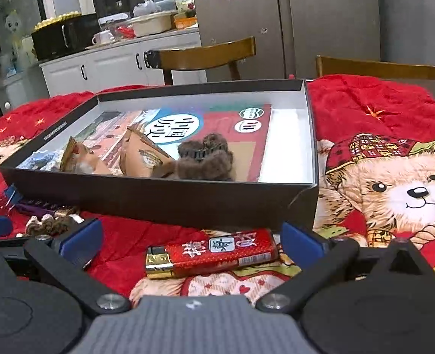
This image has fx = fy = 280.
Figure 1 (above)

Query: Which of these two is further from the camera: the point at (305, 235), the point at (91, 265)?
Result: For the point at (305, 235) versus the point at (91, 265), the deeper object is the point at (91, 265).
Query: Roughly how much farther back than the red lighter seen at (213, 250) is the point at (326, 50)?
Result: The extra depth of the point at (326, 50) over the red lighter seen at (213, 250) is 102.2 cm.
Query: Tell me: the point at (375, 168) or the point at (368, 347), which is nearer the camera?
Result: Comparing the point at (375, 168) with the point at (368, 347), the nearer to the camera is the point at (368, 347).
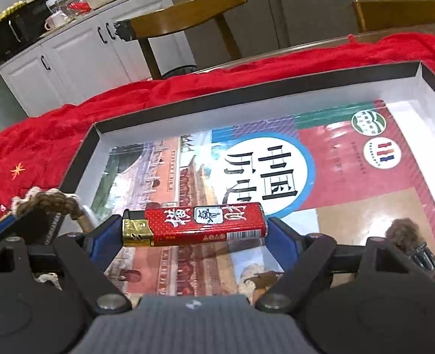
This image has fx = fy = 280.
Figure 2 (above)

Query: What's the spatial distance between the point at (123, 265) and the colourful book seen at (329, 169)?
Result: The distance separating the point at (123, 265) and the colourful book seen at (329, 169) is roughly 16.0 cm.
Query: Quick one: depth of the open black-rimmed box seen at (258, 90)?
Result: The open black-rimmed box seen at (258, 90) appears at a camera distance of 23.0 cm.
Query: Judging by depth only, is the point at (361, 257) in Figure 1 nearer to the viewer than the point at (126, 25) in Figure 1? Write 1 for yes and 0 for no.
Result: 1
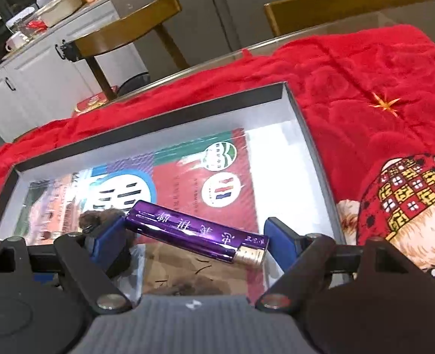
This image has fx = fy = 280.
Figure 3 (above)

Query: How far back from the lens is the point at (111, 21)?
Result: The distance from the camera to the point at (111, 21) comes out to 130.0 cm.
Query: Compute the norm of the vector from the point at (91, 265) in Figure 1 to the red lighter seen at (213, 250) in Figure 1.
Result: The Euclidean distance from the point at (91, 265) in Figure 1 to the red lighter seen at (213, 250) in Figure 1 measures 8.9 cm.
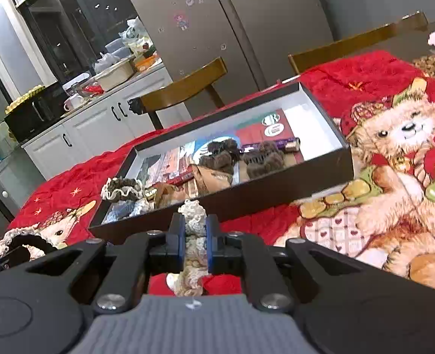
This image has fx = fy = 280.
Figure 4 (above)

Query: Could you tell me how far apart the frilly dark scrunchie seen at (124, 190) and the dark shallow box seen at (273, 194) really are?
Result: Measured in 3D, the distance from the frilly dark scrunchie seen at (124, 190) to the dark shallow box seen at (273, 194) is 20.9 cm.
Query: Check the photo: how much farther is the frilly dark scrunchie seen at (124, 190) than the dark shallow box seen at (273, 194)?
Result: Behind the dark shallow box seen at (273, 194), at a greater camera distance, sits the frilly dark scrunchie seen at (124, 190), by 9.7 cm.
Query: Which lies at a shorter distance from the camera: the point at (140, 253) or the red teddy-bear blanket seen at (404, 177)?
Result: Checking the point at (140, 253) against the red teddy-bear blanket seen at (404, 177), the one with less depth is the point at (140, 253).
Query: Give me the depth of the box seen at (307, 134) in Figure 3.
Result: The box seen at (307, 134) in Figure 3 appears at a camera distance of 17.8 cm.
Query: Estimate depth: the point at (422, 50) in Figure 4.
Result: The camera sees the point at (422, 50) in Figure 4 at a depth of 43.5 cm.
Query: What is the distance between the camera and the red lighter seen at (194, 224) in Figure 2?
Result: From the lens, the red lighter seen at (194, 224) in Figure 2 is about 13.9 cm away.
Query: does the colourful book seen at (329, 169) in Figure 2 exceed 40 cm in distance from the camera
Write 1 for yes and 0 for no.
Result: 0
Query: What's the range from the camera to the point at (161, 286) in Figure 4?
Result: The range from the camera to the point at (161, 286) in Figure 4 is 26.3 cm.
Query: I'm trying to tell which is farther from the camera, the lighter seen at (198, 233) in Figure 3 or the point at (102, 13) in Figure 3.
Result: Of the lighter seen at (198, 233) in Figure 3 and the point at (102, 13) in Figure 3, the more distant from the viewpoint is the point at (102, 13) in Figure 3.
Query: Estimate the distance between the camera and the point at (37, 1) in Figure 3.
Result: In camera coordinates, the point at (37, 1) in Figure 3 has a depth of 115.4 cm.
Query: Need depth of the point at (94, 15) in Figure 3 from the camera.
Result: The point at (94, 15) in Figure 3 is at a depth of 125.1 cm.
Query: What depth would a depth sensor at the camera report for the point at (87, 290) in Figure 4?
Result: Seen from the camera, the point at (87, 290) in Figure 4 lies at a depth of 6.8 cm.
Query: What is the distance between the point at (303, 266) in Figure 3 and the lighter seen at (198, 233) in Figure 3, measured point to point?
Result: Going straight from the point at (303, 266) in Figure 3 to the lighter seen at (198, 233) in Figure 3 covers 6.5 cm.
